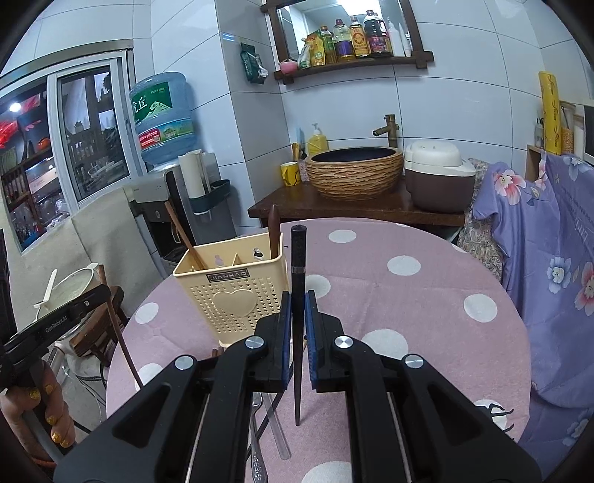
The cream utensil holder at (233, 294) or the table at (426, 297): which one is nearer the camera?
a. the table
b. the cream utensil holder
b
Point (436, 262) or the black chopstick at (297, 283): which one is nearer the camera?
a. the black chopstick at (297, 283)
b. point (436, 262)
a
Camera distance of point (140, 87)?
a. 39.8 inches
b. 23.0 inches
b
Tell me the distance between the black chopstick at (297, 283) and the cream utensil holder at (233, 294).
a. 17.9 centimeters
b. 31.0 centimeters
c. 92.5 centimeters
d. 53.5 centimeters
a
